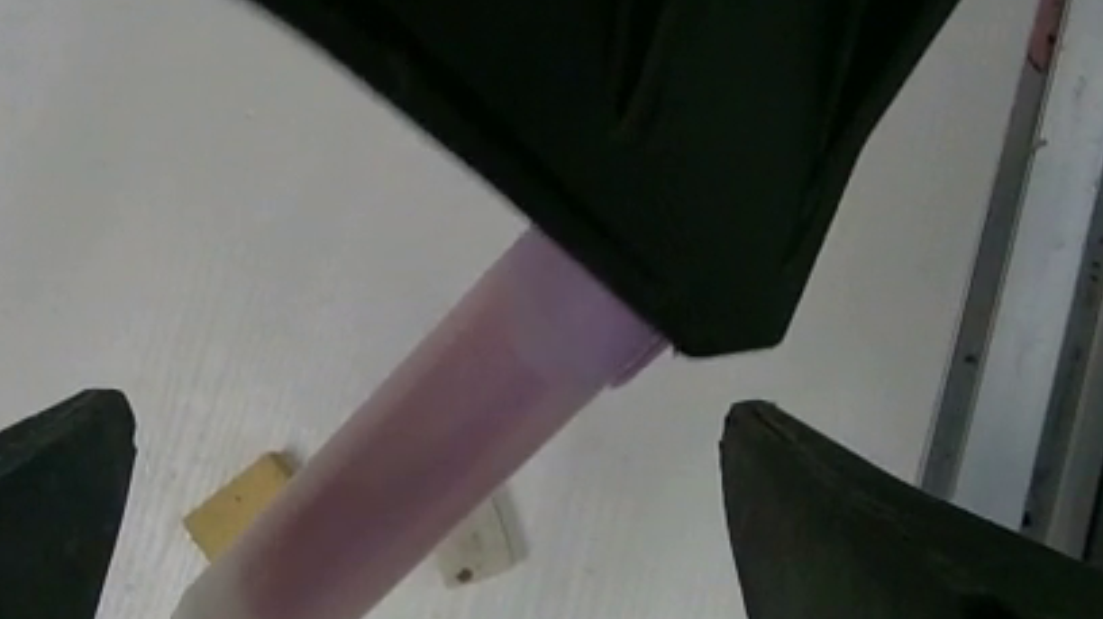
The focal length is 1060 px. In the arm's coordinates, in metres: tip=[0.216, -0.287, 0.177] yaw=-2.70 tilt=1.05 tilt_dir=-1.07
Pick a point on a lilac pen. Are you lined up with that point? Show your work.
Lilac pen: at (539, 336)
Spot straight below the gripper: (420, 417)
Offset right in the picture ≈ 0.017 m
Offset up in the picture ≈ 0.008 m
Picture right, in the arm's axes = (cos(yaw), sin(yaw)) = (cos(-2.70), sin(-2.70)) = (-0.904, -0.427)
Picture up, in the arm's axes = (-sin(yaw), cos(yaw)) = (0.427, -0.904)
Move = offset right × picture right + offset up × picture up = 0.017 × (-0.904, -0.427) + 0.008 × (0.427, -0.904) = (-0.012, -0.014) m
Goal = tip + move = (0.216, -0.287) + (-0.012, -0.014) = (0.204, -0.301) m
Length of the move = √((-0.012)² + (-0.014)²) = 0.018 m
Lined up (within 0.02 m)? 0.018 < 0.02, so yes
